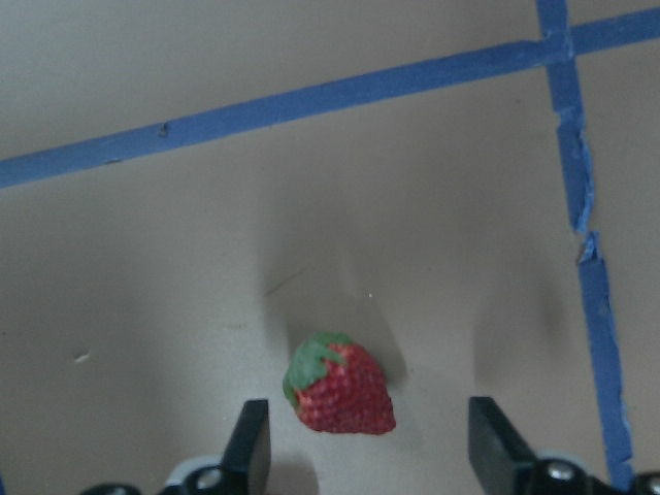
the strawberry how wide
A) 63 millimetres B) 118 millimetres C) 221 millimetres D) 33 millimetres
D)
